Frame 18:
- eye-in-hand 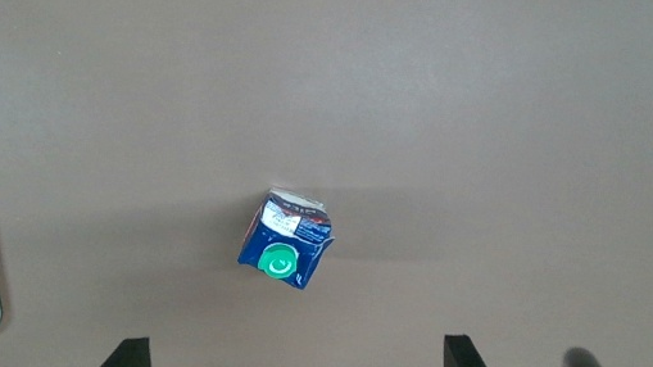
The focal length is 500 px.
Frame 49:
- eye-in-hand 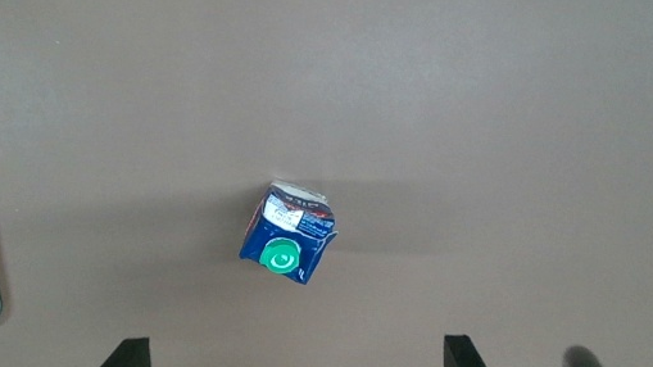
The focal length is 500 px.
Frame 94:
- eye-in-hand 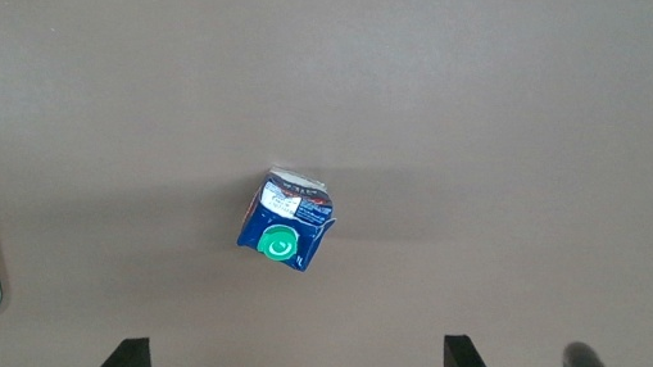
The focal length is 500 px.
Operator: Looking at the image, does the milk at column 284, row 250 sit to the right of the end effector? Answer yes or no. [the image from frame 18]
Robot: No.
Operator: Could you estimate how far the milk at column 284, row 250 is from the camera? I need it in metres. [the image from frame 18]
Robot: The milk at column 284, row 250 sits about 0.449 meters away.
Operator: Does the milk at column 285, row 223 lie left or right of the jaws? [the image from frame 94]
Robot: From what I can see, left.
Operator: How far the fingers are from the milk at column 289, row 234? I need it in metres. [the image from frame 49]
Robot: Around 0.282 meters, I'd say.
